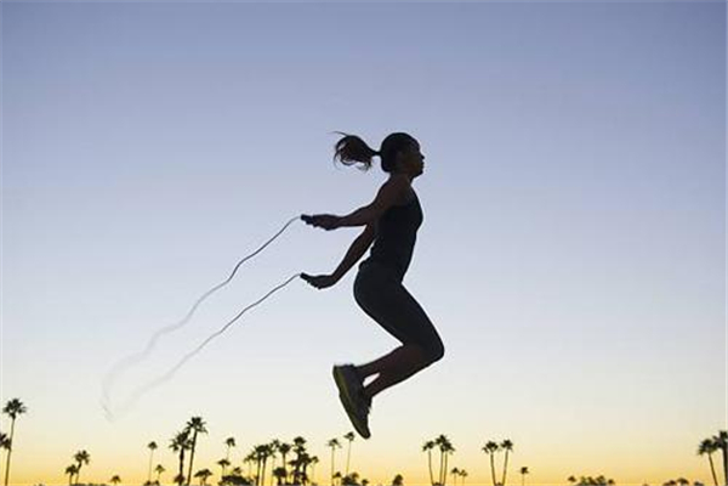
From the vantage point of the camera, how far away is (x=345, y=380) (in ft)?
20.3

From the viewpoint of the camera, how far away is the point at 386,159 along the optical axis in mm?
6465

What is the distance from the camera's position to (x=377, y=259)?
613 cm

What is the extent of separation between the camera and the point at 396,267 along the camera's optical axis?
241 inches

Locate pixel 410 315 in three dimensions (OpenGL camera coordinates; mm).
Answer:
(316, -488, -5930)

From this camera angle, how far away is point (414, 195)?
20.6 ft

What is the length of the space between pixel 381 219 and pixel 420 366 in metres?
1.06

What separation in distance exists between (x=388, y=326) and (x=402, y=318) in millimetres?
164

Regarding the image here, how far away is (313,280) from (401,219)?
91cm

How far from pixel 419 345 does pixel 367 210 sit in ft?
3.25

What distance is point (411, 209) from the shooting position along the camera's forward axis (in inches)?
244

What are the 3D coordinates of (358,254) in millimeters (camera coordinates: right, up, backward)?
(-41, -87, -6602)

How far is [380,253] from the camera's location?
614 cm

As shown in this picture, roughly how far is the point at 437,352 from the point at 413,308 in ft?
1.19

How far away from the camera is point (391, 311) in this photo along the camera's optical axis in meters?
5.94

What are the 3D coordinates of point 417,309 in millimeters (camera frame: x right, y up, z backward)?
(367, -450, -5965)

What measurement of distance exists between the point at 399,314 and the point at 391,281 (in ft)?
0.78

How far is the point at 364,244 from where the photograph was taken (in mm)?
6551
